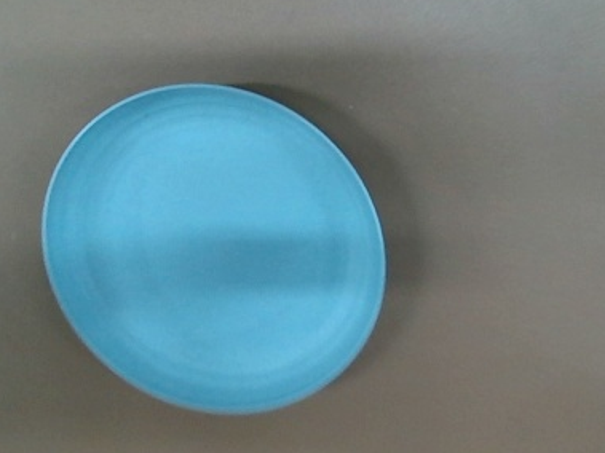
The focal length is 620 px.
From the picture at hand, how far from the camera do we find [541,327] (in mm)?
360

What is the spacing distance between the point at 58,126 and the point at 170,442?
8.77 inches

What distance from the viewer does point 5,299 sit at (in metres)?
0.411

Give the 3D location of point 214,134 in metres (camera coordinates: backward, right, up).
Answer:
(-0.348, -0.048, 0.050)

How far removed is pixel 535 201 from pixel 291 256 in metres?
0.142

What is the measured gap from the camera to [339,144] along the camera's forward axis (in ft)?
1.137

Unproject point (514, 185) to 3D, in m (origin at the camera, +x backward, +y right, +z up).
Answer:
(-0.337, 0.118, 0.022)

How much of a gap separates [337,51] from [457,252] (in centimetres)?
13.1

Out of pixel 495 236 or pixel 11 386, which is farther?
pixel 11 386

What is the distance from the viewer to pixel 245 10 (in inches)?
13.04

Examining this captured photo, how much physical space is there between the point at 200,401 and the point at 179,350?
0.035 m

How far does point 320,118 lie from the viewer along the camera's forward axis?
344 millimetres

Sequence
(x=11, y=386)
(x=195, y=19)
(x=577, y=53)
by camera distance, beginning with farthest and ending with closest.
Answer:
(x=11, y=386), (x=195, y=19), (x=577, y=53)

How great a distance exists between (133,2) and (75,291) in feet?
0.566

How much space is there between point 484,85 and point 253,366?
216 mm

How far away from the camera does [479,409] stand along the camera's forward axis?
384mm

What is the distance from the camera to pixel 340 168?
0.338 m

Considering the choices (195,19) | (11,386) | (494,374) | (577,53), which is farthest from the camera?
(11,386)

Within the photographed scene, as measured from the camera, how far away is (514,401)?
1.242 ft

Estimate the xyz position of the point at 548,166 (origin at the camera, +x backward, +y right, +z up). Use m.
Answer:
(-0.331, 0.134, 0.033)

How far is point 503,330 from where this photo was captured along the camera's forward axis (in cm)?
36.5

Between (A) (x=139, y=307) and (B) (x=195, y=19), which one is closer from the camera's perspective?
(B) (x=195, y=19)
